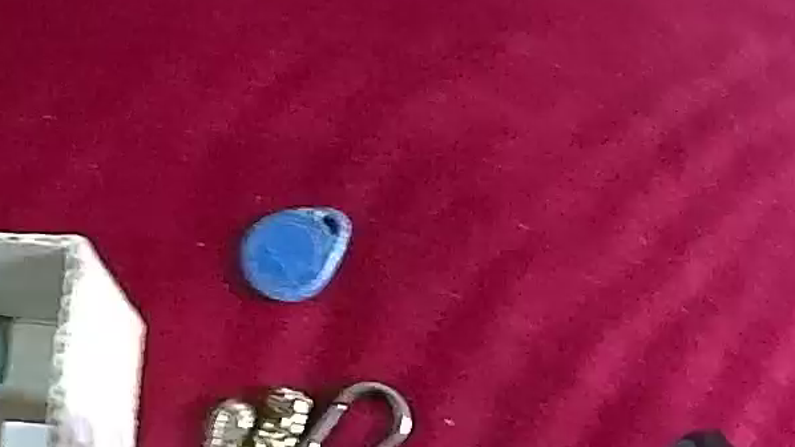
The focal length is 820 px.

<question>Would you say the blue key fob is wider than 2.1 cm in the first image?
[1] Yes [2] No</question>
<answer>1</answer>
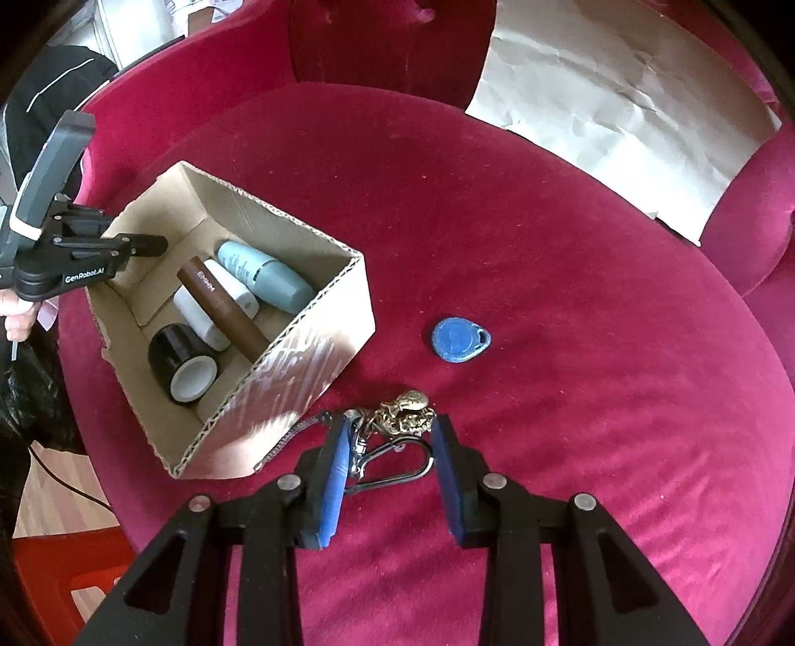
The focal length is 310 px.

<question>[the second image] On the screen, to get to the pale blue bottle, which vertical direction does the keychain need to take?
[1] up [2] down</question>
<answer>1</answer>
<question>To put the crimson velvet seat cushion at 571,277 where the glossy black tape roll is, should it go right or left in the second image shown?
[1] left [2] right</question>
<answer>1</answer>
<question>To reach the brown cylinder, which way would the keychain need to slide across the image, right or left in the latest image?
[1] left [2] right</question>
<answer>1</answer>
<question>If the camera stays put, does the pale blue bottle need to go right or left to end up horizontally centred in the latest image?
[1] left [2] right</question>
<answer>2</answer>
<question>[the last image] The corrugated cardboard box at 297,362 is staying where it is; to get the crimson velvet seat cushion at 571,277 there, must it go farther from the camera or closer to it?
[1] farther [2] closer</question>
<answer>2</answer>
